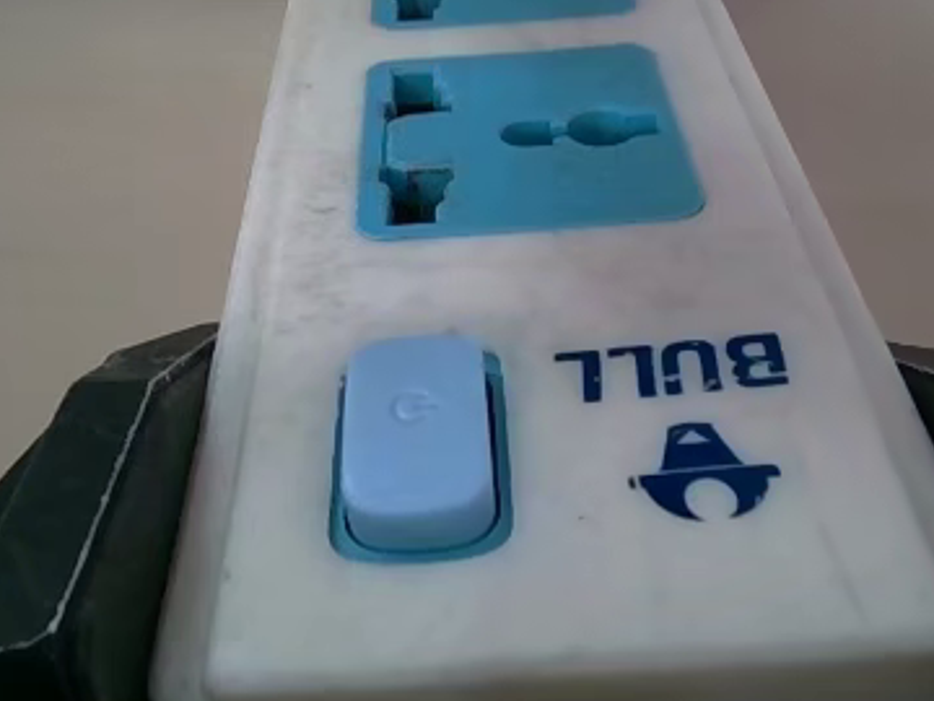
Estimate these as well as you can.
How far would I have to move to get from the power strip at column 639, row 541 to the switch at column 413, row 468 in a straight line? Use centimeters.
Somewhere around 1.6 centimeters.
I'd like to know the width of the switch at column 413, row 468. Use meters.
About 0.010 meters.
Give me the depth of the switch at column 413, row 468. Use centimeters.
It's about 6.9 centimeters away.
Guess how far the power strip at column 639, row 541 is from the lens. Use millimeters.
Depth: 68 millimeters.
